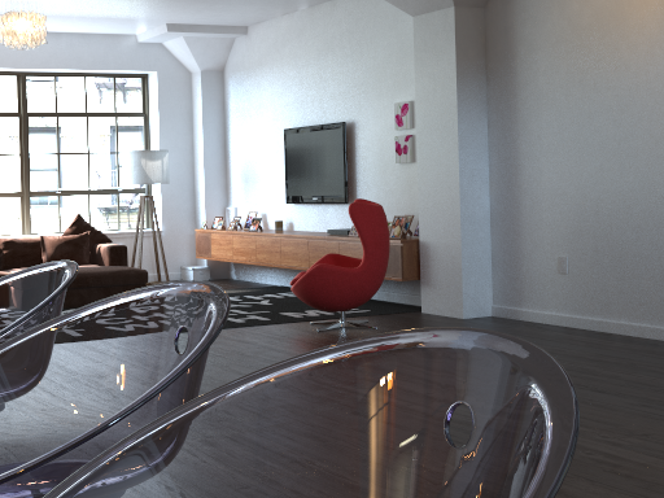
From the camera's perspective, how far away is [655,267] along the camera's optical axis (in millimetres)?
7995

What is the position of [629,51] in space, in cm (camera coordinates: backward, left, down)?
(-807, -208, -138)

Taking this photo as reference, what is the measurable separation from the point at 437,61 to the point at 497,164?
3.25ft

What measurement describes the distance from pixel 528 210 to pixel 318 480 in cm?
821

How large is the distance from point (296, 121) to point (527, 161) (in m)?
3.87

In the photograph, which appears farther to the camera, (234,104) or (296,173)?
(234,104)

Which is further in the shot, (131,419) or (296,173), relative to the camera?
(296,173)

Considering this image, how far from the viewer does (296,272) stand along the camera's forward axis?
41.2 feet

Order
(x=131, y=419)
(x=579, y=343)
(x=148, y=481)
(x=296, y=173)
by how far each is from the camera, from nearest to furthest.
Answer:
1. (x=148, y=481)
2. (x=131, y=419)
3. (x=579, y=343)
4. (x=296, y=173)

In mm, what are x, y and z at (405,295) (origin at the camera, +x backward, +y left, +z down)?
(-10698, -674, 421)

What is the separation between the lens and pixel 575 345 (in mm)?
7830

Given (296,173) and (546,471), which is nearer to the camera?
(546,471)

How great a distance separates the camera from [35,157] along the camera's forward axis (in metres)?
13.5

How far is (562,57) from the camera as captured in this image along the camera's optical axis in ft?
28.4

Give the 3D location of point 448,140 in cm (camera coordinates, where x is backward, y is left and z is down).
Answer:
(-948, -95, -89)

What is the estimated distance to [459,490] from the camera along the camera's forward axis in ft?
3.17

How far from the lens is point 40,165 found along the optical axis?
13.5 metres

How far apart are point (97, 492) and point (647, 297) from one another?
741 centimetres

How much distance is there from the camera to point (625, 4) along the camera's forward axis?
8.07 metres

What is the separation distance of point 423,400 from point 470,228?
27.9 feet

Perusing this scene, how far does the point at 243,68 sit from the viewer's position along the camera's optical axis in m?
13.5

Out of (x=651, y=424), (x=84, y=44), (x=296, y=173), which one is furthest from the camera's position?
(x=84, y=44)

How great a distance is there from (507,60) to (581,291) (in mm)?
1962
